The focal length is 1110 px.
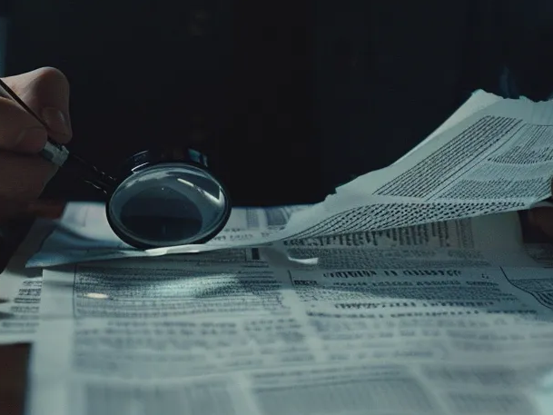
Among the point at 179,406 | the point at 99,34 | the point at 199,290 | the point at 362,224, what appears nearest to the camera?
the point at 179,406

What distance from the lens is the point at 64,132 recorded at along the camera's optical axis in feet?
2.08

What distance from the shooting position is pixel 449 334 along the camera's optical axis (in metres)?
0.47

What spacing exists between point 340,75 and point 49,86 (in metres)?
0.59

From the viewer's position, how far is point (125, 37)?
1.17 metres

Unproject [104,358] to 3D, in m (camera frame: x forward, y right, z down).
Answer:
(0.42, -0.06, 0.06)

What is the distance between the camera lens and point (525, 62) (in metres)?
1.21

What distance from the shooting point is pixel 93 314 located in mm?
501

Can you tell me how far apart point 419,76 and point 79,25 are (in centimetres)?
38

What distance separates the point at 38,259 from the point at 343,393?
0.29 m

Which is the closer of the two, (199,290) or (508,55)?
(199,290)

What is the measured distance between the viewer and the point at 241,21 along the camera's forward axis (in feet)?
3.86

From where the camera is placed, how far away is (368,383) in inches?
15.6

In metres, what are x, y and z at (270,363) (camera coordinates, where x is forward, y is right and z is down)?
(0.42, 0.00, 0.06)

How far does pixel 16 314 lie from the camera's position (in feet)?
1.67

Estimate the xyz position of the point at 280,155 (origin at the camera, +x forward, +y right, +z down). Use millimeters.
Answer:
(1198, 4, -56)

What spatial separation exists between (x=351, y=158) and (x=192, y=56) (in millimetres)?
205

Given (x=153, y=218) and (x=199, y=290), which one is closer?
(x=199, y=290)

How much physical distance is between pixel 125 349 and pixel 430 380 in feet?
0.39

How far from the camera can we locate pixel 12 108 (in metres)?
0.61

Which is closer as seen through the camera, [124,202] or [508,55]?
[124,202]

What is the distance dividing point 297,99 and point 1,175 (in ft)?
1.96

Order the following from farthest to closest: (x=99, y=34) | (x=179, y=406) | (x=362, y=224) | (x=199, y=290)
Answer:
(x=99, y=34) > (x=362, y=224) > (x=199, y=290) > (x=179, y=406)
